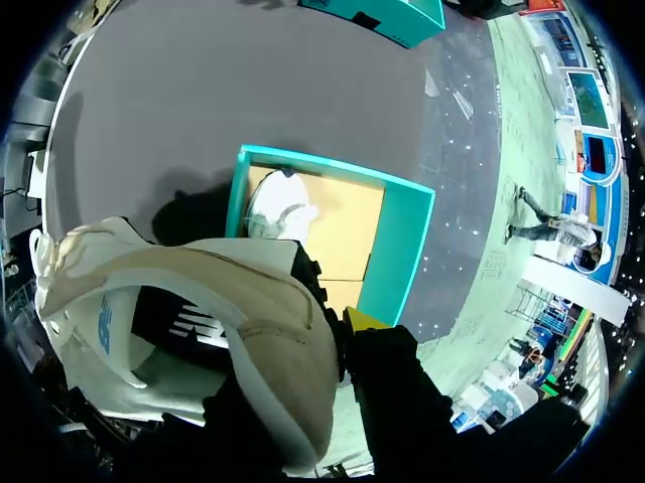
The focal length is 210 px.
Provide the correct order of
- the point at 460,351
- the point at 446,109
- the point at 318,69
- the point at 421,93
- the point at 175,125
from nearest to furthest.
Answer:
the point at 175,125, the point at 318,69, the point at 421,93, the point at 446,109, the point at 460,351

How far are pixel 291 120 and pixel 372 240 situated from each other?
0.973 feet

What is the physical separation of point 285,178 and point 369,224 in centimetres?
21.0

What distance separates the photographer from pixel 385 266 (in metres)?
0.411

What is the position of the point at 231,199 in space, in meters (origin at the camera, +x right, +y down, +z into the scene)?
(-0.111, -0.038, 0.230)

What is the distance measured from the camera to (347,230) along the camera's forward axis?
0.432 m

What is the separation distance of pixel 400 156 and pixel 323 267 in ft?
0.978

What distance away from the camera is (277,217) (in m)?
0.313

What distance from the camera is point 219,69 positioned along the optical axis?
0.903 ft

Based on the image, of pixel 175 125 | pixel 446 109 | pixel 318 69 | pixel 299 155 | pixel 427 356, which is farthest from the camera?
pixel 427 356

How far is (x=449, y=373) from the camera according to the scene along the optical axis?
255.4cm

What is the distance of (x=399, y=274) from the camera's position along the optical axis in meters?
0.372

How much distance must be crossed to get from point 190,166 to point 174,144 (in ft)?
0.187

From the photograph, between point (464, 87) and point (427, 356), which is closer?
point (464, 87)

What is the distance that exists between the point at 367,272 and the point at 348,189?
186 millimetres

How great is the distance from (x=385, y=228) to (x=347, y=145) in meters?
0.185

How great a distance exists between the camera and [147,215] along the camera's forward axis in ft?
0.976

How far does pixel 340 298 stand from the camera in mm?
465

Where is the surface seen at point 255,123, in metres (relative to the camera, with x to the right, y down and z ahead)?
(-0.127, -0.194, 0.331)

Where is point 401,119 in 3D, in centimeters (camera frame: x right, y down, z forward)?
(17.1, -25.9, 42.1)

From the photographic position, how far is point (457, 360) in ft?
8.142

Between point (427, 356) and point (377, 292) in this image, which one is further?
point (427, 356)

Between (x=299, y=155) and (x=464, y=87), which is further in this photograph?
(x=464, y=87)
